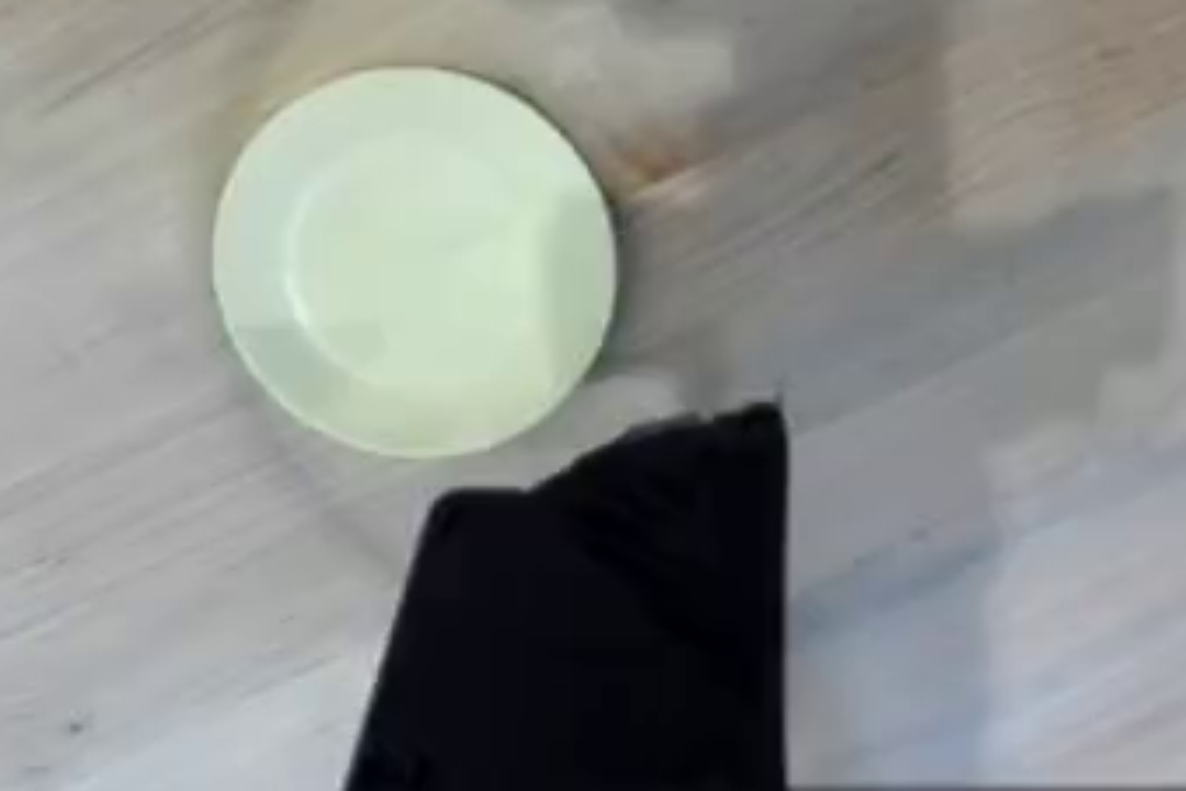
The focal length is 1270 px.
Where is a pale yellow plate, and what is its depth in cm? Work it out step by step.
Location: (414, 222)
Endpoints: (215, 264), (613, 264)
Apparent span = 613 − 215 = 398 px
Actual span ≈ 11.5 cm
Distance = focal length × actual span / apparent span = 1270 × 11.5 / 398 = 36.7 cm
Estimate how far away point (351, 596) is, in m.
0.400
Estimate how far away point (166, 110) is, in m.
0.366
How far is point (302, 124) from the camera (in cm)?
36.5
